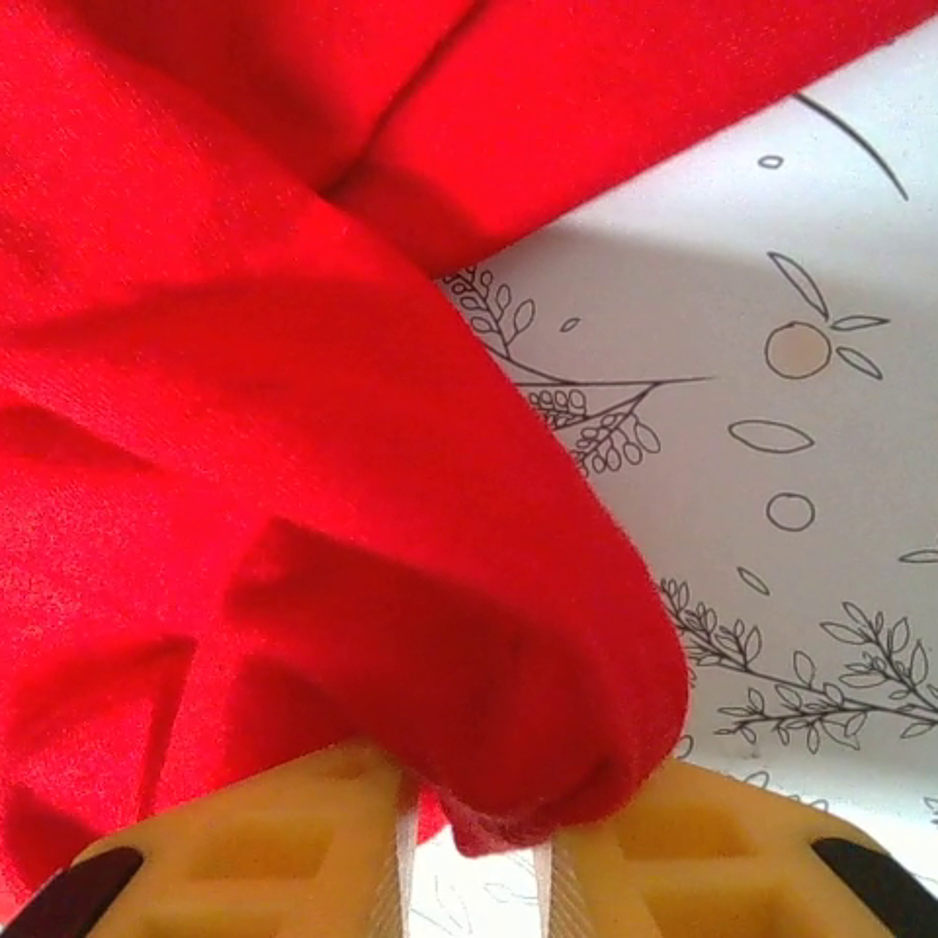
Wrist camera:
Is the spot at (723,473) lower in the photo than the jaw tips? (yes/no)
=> No
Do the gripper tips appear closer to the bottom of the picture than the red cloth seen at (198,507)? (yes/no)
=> Yes
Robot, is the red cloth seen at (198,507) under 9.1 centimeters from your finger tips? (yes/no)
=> Yes
